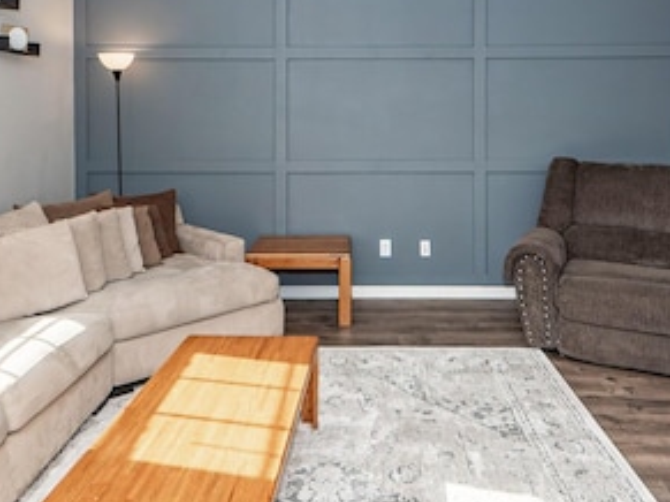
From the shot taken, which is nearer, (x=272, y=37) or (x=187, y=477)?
(x=187, y=477)

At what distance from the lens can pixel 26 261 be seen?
10.4 ft

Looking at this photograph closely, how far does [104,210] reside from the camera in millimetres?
3891

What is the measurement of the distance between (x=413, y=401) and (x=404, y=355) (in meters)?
0.62

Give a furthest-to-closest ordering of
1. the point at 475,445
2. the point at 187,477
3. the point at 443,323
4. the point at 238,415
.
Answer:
the point at 443,323 > the point at 475,445 > the point at 238,415 > the point at 187,477

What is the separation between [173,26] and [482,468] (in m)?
3.65

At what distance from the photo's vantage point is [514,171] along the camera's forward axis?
4916 mm

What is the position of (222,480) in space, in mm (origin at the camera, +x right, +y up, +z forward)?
(-279, -560, 1833)

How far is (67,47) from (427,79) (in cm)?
253

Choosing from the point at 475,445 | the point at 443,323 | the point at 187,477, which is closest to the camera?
the point at 187,477

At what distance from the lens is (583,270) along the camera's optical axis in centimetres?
395

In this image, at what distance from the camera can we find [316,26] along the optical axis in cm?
481

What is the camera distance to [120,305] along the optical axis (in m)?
3.34

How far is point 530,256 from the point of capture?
389 cm

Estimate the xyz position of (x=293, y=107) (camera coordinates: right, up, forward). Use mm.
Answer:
(-297, 1044, 4923)

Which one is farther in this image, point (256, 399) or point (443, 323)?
point (443, 323)

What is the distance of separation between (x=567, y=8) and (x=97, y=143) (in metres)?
3.50

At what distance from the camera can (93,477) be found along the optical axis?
1844mm

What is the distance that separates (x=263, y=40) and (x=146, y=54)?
0.84 meters

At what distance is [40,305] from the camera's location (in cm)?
317

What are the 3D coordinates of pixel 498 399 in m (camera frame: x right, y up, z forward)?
(0.76, -0.68, 3.33)

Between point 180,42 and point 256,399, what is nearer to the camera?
point 256,399

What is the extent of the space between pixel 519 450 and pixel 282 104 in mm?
2979
